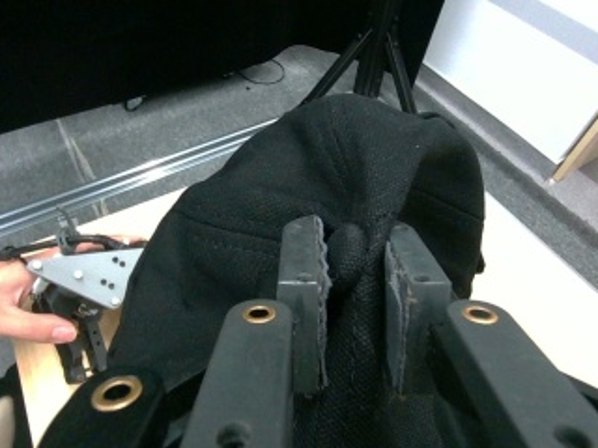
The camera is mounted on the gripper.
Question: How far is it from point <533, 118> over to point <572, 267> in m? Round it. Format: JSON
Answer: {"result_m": 0.5}

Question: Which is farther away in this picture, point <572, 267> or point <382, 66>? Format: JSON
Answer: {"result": "point <382, 66>"}

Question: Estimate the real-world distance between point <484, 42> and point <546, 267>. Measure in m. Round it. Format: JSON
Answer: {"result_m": 1.2}

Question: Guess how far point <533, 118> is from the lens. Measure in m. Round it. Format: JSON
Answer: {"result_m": 1.4}

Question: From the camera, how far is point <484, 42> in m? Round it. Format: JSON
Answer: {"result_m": 1.4}

